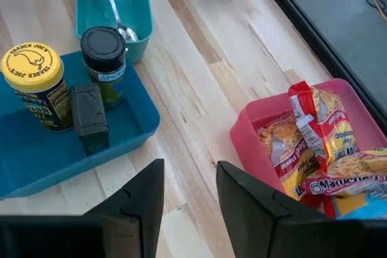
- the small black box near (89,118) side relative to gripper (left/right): left
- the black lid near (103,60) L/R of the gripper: left
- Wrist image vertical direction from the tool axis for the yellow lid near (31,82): up
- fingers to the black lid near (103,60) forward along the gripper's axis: 5.6 inches
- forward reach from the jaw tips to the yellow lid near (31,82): 4.1 inches
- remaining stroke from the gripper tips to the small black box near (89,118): 4.6 inches
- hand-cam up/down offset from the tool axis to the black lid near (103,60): 1.5 inches up
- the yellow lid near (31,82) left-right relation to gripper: left
